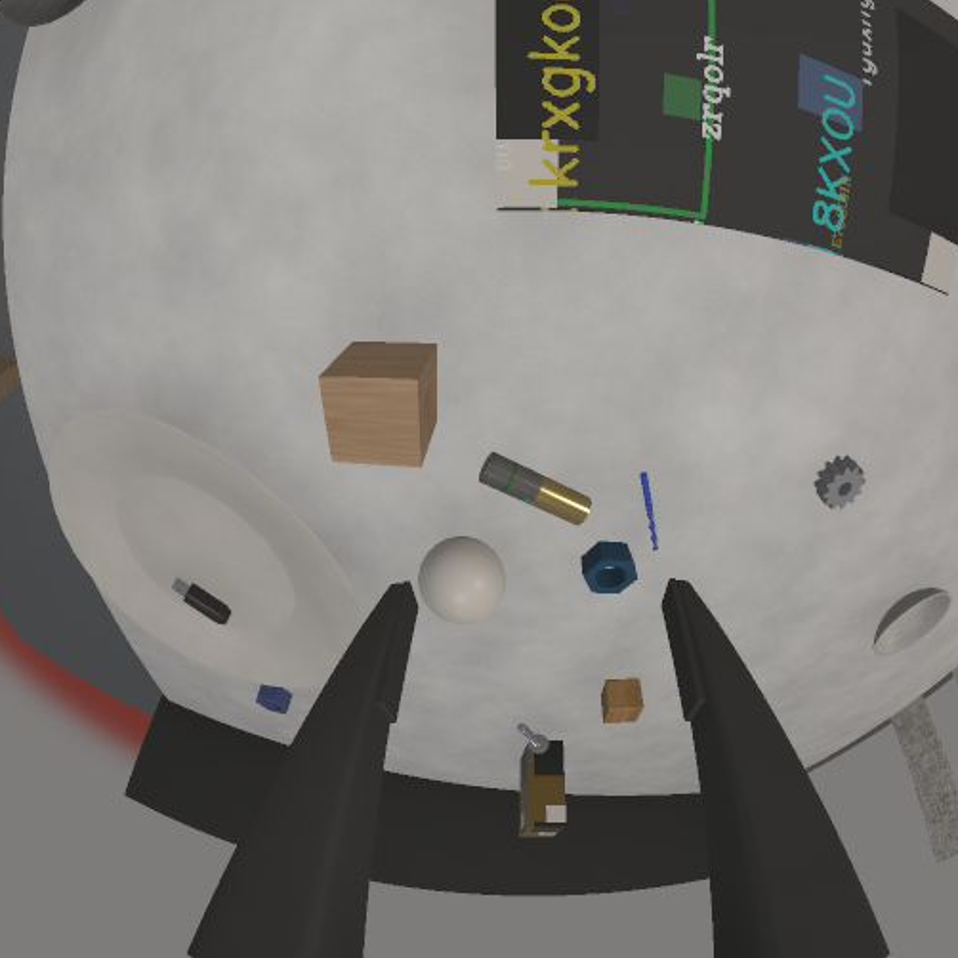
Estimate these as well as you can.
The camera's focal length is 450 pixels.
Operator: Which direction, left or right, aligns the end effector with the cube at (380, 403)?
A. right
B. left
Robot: B. left
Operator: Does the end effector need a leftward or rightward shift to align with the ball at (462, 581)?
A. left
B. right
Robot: A. left
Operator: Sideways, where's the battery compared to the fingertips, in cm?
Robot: 0.1 cm to the left
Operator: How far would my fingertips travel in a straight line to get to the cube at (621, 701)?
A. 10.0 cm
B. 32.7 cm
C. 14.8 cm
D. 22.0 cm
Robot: D. 22.0 cm
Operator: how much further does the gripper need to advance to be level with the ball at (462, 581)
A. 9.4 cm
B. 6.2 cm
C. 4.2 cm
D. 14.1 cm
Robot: C. 4.2 cm
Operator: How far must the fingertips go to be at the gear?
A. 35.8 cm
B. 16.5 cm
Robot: B. 16.5 cm
